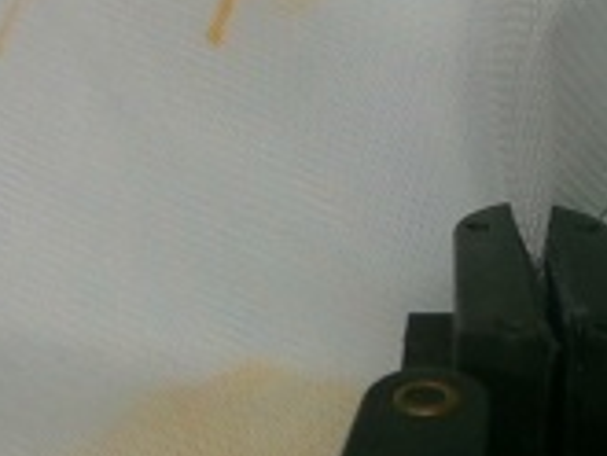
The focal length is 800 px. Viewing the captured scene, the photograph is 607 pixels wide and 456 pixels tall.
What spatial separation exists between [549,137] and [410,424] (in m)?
0.066

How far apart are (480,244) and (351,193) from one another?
5.0cm

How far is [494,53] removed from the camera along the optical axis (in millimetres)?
132

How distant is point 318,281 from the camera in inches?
5.58

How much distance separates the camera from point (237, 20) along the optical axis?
0.533 feet

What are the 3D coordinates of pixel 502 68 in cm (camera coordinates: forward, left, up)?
(12.9, -3.3, 2.7)

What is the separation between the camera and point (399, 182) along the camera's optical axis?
14.0cm

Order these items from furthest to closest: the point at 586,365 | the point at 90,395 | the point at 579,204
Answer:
the point at 90,395 → the point at 579,204 → the point at 586,365

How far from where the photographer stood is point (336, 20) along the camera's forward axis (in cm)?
15.5

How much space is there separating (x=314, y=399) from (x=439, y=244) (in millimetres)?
33

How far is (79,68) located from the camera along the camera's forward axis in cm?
17.0

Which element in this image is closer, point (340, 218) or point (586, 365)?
point (586, 365)

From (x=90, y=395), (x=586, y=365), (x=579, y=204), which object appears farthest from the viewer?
(x=90, y=395)

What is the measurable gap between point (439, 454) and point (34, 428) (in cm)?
11.3

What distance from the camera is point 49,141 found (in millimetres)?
169

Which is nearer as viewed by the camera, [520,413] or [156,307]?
[520,413]

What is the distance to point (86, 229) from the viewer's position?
16.3 centimetres

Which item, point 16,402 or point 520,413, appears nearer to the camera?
point 520,413

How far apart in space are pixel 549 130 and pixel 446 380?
60 mm

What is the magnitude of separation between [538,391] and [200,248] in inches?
3.63

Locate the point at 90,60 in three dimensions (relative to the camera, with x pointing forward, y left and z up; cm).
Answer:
(17.0, 4.1, 3.3)

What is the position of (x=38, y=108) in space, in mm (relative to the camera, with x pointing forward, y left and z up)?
(171, 51, 24)

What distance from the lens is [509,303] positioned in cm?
8.1
